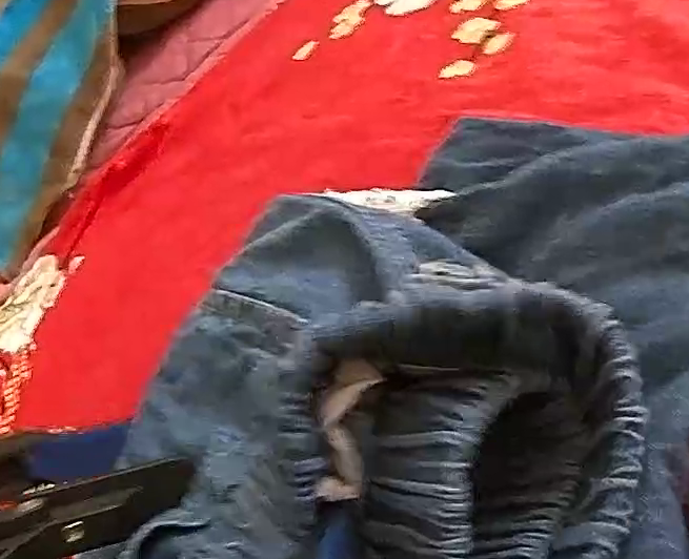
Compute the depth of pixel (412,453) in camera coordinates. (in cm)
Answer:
approximately 9.8 cm
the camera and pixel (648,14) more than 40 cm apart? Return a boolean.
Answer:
false
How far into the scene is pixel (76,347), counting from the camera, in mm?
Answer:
approximately 372 mm
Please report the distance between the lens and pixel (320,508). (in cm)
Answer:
approximately 10.3 cm
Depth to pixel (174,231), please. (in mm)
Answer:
approximately 372 mm
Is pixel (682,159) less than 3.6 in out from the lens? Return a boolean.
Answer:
false
